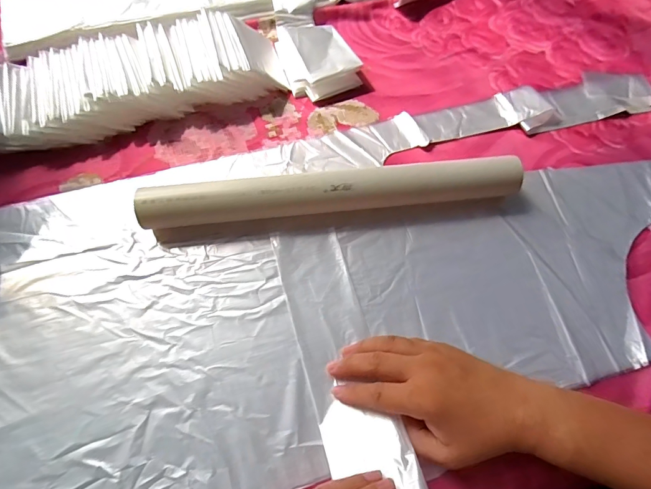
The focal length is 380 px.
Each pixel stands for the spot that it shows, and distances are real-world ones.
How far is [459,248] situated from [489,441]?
0.170 metres

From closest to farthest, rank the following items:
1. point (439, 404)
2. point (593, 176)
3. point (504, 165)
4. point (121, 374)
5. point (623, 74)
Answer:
point (439, 404), point (121, 374), point (504, 165), point (593, 176), point (623, 74)

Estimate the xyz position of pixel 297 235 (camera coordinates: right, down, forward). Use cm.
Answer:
(-2.7, -0.9, 37.0)

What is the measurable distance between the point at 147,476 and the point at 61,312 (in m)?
0.158

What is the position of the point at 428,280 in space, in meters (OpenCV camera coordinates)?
(0.097, 0.034, 0.358)

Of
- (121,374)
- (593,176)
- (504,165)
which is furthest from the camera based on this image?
(593,176)

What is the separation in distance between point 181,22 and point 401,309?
0.378 m

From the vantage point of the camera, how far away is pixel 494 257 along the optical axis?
367mm

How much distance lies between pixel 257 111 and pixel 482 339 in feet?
1.082

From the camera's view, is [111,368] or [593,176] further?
[593,176]

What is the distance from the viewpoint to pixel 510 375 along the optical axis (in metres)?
0.286

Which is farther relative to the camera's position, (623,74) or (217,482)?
(623,74)

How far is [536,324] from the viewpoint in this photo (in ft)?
1.138

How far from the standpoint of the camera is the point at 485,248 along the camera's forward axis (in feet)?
1.213

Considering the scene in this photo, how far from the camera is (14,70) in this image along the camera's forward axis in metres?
0.387

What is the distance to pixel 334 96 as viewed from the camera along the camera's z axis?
438mm

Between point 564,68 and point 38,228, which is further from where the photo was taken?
point 564,68

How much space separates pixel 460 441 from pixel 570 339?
153 mm

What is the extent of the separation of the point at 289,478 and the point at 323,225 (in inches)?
8.47

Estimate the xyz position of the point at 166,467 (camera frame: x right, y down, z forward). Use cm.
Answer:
(-12.3, 17.2, 29.6)

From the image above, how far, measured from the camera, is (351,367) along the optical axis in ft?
0.998

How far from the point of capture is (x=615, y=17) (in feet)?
1.633

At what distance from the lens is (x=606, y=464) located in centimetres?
24.5
